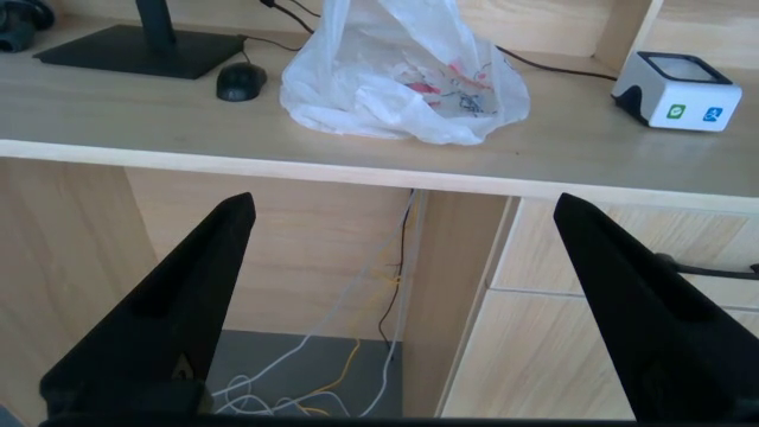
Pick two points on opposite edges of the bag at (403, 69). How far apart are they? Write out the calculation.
True span ≈ 29.3 cm
Edges: (288, 65), (518, 74)
Span in the image = √((518 − 288)² + (74 − 65)²) = 230 px
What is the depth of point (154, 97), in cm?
46.5
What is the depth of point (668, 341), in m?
0.08
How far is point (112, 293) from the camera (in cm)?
95.2
